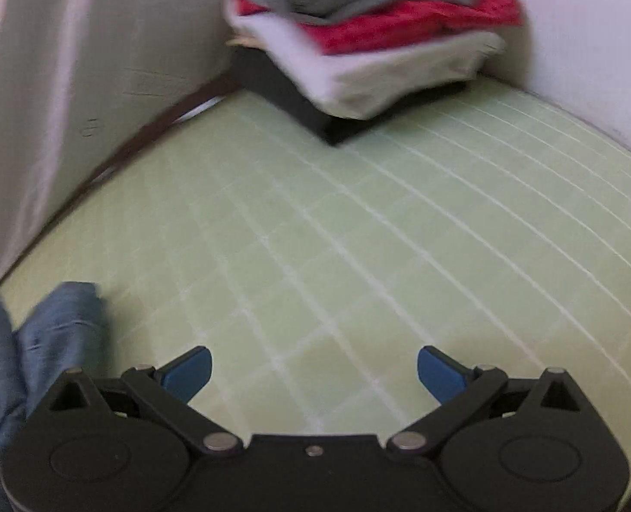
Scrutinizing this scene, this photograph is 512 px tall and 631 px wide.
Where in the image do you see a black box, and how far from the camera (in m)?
[293,100], 0.332 m

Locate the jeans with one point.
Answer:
(56, 320)

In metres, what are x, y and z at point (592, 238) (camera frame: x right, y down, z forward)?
(0.204, -0.016, 0.169)

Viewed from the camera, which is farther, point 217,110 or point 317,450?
point 217,110

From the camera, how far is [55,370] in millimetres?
176

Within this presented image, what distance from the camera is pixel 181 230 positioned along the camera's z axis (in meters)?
0.296

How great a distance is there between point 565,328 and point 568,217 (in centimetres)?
9.7

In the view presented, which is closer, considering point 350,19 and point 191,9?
point 350,19

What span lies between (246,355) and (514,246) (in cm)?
19.2

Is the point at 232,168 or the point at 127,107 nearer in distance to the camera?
the point at 232,168

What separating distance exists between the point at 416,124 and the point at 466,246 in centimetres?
16.6

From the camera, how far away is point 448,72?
0.937 ft

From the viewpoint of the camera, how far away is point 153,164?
1.402ft

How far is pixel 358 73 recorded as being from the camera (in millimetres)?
232

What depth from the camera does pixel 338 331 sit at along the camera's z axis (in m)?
0.187

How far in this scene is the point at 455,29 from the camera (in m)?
0.224

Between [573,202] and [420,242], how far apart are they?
0.142m

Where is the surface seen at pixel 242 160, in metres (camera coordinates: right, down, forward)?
(-0.083, -0.109, 0.346)

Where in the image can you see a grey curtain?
(52, 78)

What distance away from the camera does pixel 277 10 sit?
0.222m
